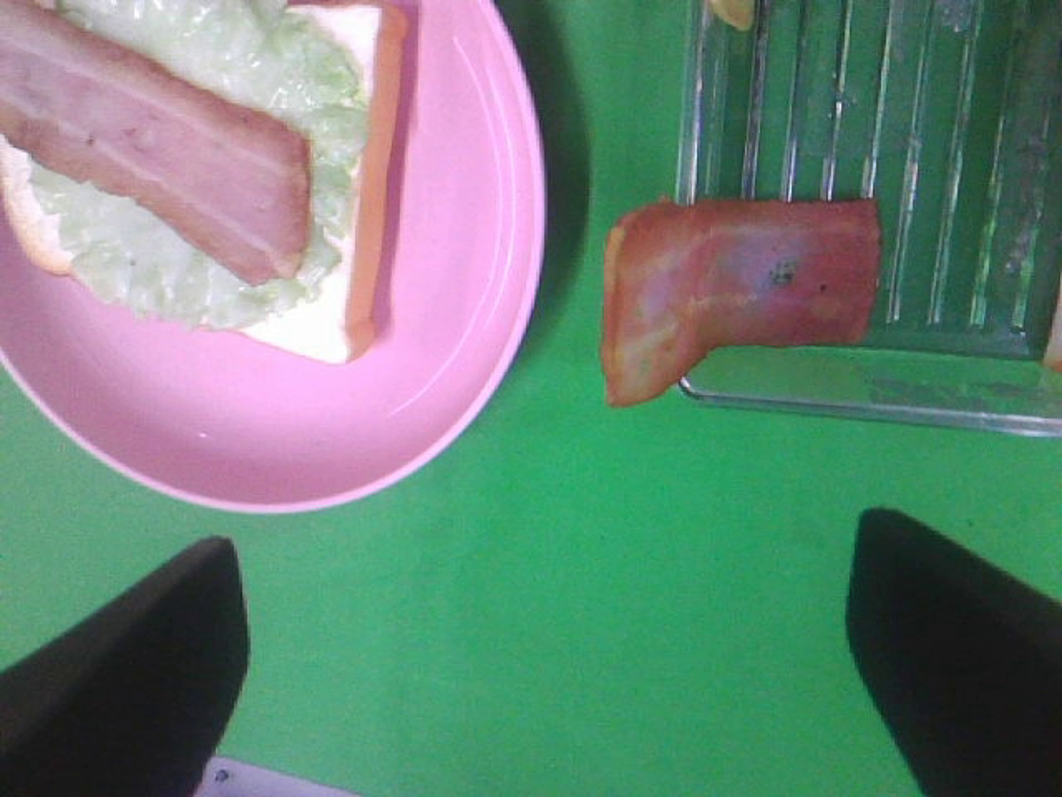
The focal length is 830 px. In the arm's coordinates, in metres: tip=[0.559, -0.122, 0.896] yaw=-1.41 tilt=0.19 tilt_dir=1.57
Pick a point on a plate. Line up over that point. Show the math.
Plate: at (223, 422)
Where the gripper would land: (613, 308)
Offset right in the image ~ -0.138 m
Offset up in the image ~ -0.050 m
Image right, in the arm's axes = (cos(yaw), sin(yaw)) = (cos(-1.41), sin(-1.41)) = (0.160, -0.987)
Image up, in the arm's axes = (-sin(yaw), cos(yaw)) = (0.987, 0.160)
Move = offset right * image right + offset up * image up = -0.138 * (0.160, -0.987) + (-0.050) * (0.987, 0.160) = (-0.071, 0.128) m
Target = tip + move = (0.559, -0.122) + (-0.071, 0.128) = (0.488, 0.006) m
Length of the move = sqrt((-0.071)**2 + 0.128**2) = 0.146 m
Already lined up (within 0.02 m)? 0.146 >= 0.02, so no
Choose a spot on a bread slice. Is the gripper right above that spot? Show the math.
Bread slice: at (329, 327)
Where the gripper would land: (613, 308)
Offset right in the image ~ -0.087 m
Offset up in the image ~ -0.005 m
Image right, in the arm's axes = (cos(yaw), sin(yaw)) = (cos(-1.41), sin(-1.41)) = (0.160, -0.987)
Image up, in the arm's axes = (-sin(yaw), cos(yaw)) = (0.987, 0.160)
Move = offset right * image right + offset up * image up = -0.087 * (0.160, -0.987) + (-0.005) * (0.987, 0.160) = (-0.019, 0.085) m
Target = tip + move = (0.559, -0.122) + (-0.019, 0.085) = (0.540, -0.037) m
Length of the move = sqrt((-0.019)**2 + 0.085**2) = 0.087 m
Lined up (within 0.02 m)? 0.087 >= 0.02, so no
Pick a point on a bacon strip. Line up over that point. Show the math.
Bacon strip: at (97, 112)
Where the gripper would land: (613, 308)
Offset right in the image ~ -0.159 m
Offset up in the image ~ 0.057 m
Image right, in the arm's axes = (cos(yaw), sin(yaw)) = (cos(-1.41), sin(-1.41)) = (0.160, -0.987)
Image up, in the arm's axes = (-sin(yaw), cos(yaw)) = (0.987, 0.160)
Move = offset right * image right + offset up * image up = -0.159 * (0.160, -0.987) + 0.057 * (0.987, 0.160) = (0.031, 0.166) m
Target = tip + move = (0.559, -0.122) + (0.031, 0.166) = (0.590, 0.044) m
Length of the move = sqrt(0.031**2 + 0.166**2) = 0.169 m
Already lined up (within 0.02 m)? 0.169 >= 0.02, so no
